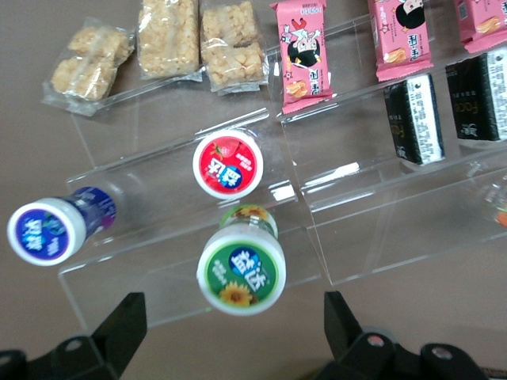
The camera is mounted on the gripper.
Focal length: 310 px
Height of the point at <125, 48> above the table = 1.7 centimetres.
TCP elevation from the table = 26.4 centimetres.
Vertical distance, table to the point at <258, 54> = 5.4 centimetres.
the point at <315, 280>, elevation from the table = 0.0 centimetres.
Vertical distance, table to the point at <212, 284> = 23.2 centimetres.
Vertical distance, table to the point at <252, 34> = 3.6 centimetres.
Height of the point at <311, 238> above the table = 0.0 centimetres.
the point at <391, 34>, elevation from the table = 6.6 centimetres.
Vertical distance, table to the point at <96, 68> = 4.0 centimetres.
